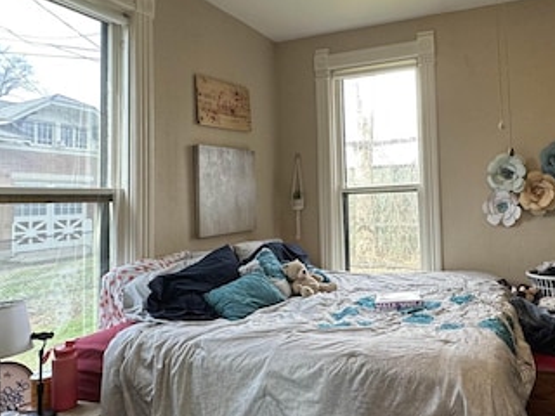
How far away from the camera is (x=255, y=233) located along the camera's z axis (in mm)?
3808

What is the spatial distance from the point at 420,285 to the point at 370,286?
31 centimetres

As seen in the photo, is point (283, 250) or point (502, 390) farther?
point (283, 250)

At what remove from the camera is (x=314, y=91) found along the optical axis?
12.7ft

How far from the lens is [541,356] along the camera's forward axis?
199 cm

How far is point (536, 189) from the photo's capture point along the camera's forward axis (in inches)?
114

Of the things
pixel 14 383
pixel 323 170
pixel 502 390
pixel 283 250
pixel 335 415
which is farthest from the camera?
pixel 323 170

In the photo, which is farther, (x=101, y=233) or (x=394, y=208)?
(x=394, y=208)

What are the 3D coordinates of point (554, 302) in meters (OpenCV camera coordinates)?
(1.60, 0.55, 2.42)

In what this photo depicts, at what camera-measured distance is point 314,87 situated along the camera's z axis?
388cm

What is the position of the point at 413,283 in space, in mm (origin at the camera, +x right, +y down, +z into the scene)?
(863, 469, 2804)

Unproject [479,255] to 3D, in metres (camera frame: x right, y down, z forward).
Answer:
(1.48, 0.35, 3.17)

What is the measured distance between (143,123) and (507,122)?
2.39 meters

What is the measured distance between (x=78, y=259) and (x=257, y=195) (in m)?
1.46

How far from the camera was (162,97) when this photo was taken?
9.93 ft

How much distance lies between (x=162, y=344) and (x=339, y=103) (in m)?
2.45

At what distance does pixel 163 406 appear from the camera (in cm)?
203

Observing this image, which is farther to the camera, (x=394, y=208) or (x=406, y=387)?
(x=394, y=208)

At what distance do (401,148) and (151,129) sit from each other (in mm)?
1801

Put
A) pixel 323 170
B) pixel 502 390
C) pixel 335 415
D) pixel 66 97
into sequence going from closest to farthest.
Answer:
pixel 502 390, pixel 335 415, pixel 66 97, pixel 323 170

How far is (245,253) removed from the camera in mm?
3060

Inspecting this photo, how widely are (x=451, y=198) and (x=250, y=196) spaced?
1.53 m

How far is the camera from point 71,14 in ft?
8.75
